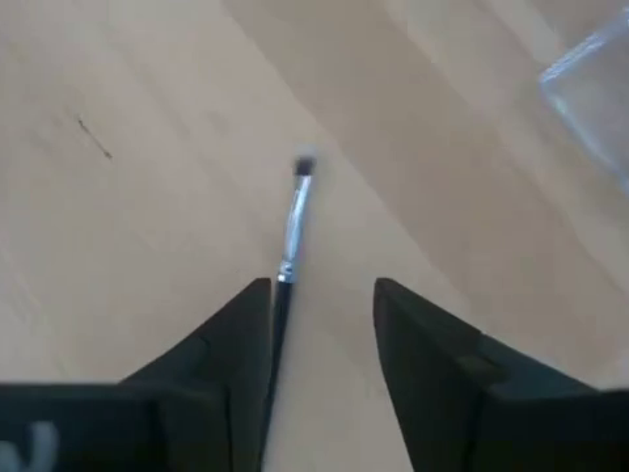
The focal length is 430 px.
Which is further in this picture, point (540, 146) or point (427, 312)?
point (540, 146)

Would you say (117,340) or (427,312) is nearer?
(427,312)

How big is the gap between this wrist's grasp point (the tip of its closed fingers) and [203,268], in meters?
0.063

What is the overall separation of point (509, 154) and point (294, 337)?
0.103m

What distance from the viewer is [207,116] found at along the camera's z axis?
0.159 meters

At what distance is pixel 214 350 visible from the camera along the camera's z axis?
2.68 inches

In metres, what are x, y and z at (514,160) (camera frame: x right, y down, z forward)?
(0.073, -0.028, 0.163)

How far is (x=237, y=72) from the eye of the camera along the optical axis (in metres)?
0.160

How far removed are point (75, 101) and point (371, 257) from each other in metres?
0.127

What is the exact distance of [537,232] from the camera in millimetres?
162

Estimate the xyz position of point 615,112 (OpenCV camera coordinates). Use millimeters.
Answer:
(109, -45, 165)

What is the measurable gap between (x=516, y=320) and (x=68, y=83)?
0.189m

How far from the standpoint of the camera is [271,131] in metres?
0.160

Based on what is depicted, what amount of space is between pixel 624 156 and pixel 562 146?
2.2 cm

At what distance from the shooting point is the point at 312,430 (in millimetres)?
155

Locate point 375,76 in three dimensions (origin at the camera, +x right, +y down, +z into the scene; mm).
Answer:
(22, -60, 163)

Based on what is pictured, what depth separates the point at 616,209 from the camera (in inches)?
6.42

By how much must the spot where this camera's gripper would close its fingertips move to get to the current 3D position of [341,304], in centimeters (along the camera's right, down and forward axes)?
(0.8, 0.6, 4.8)

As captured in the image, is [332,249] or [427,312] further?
[332,249]

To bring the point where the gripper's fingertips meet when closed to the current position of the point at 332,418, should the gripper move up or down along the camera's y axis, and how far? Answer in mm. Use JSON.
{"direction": "down", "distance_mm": 47}

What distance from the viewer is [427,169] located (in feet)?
0.530

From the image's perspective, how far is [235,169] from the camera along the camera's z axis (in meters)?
0.158

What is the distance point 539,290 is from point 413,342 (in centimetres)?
10.0

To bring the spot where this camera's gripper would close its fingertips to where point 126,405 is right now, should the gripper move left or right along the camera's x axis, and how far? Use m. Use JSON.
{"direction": "left", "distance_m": 0.017}
